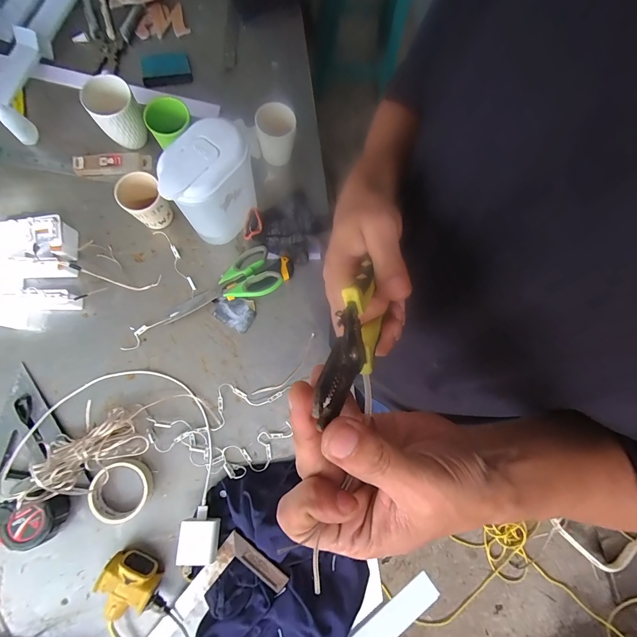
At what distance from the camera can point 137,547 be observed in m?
0.53

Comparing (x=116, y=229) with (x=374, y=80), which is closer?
(x=116, y=229)

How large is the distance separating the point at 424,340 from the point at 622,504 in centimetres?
18.5

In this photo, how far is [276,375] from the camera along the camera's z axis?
0.59 meters

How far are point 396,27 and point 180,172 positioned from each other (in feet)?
5.26

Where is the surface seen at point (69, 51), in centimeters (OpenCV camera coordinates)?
(-53.3, -57.2, 69.2)

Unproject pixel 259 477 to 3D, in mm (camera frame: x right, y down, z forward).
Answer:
(-99, 265, 539)

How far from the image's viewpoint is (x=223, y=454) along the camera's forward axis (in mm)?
555

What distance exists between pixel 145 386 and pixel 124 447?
3.92 inches

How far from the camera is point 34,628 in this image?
504 mm

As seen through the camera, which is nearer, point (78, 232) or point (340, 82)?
point (78, 232)

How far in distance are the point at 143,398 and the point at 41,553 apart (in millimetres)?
272

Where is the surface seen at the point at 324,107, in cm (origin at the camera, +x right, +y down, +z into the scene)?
(2.7, -95.5, 146.1)

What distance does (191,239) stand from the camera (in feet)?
2.03

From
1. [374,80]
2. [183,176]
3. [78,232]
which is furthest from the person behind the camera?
[374,80]

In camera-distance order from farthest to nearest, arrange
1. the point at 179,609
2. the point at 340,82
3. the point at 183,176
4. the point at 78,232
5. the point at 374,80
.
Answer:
1. the point at 374,80
2. the point at 340,82
3. the point at 78,232
4. the point at 179,609
5. the point at 183,176

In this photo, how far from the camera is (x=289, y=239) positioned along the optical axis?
0.61 meters

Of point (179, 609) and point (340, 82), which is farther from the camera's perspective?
point (340, 82)

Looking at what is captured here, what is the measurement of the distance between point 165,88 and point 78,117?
0.584 ft

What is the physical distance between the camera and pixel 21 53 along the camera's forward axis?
63.8 cm

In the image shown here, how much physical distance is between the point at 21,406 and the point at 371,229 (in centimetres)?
66.5

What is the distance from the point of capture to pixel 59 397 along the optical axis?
557 mm

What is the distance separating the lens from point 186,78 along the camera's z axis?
2.155 ft
